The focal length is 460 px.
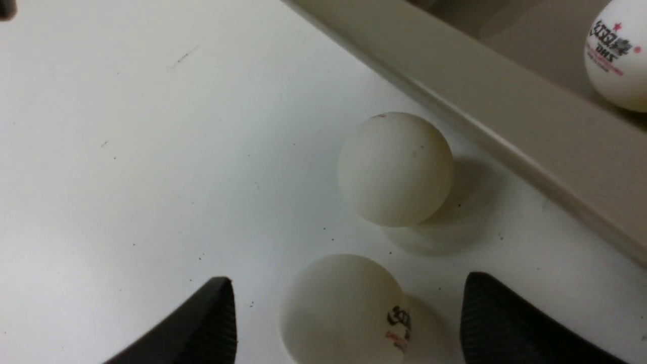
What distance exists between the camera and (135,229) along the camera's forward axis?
226 millimetres

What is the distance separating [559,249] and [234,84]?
18.4cm

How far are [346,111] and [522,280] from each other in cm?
10.7

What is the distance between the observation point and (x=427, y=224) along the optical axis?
0.169m

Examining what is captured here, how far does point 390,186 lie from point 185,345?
8.1 centimetres

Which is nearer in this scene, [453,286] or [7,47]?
[453,286]

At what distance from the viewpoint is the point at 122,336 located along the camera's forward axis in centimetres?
19.6

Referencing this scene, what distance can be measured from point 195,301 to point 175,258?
0.115 metres

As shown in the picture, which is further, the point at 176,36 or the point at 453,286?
the point at 176,36

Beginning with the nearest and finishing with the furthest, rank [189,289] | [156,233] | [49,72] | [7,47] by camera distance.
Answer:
[189,289] → [156,233] → [49,72] → [7,47]

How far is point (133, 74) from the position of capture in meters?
0.300

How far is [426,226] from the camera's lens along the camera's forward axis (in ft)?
0.553

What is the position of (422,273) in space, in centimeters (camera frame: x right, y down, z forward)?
(3.1, 2.9, 16.0)

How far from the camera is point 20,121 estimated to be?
1.059 feet

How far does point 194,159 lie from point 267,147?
43mm

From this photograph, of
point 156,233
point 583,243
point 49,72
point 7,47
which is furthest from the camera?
point 7,47

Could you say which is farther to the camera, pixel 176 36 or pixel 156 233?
pixel 176 36

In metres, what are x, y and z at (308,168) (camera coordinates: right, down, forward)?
(-0.011, -0.010, 0.203)

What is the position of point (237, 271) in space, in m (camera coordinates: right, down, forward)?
(-0.040, 0.034, 0.190)

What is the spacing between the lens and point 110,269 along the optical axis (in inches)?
8.60

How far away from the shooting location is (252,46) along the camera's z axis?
0.267 m

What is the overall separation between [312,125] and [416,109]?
0.050m

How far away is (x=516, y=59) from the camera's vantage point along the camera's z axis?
7.31 inches
